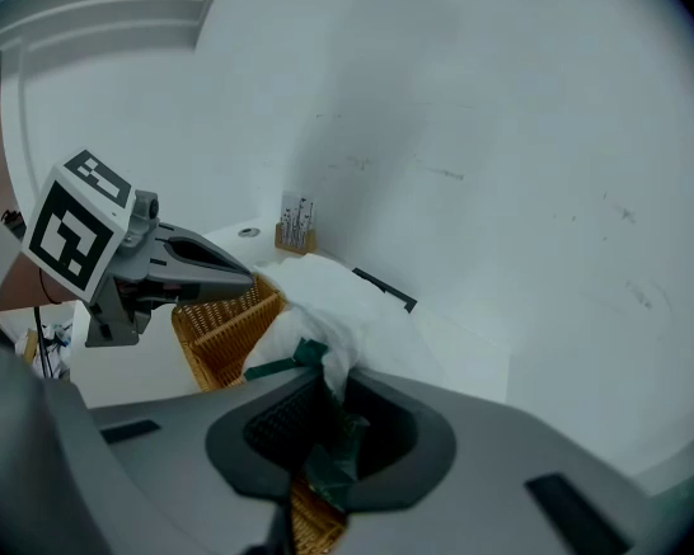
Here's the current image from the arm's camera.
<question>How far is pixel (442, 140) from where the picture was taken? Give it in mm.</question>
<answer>roughly 232 millimeters</answer>
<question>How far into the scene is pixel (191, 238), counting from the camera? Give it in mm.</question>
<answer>roughly 159 millimeters</answer>
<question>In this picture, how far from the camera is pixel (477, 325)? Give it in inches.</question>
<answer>roughly 12.4 inches</answer>
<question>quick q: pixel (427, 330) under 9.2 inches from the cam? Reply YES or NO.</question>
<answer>NO</answer>
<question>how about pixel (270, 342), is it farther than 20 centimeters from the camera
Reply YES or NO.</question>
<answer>NO</answer>
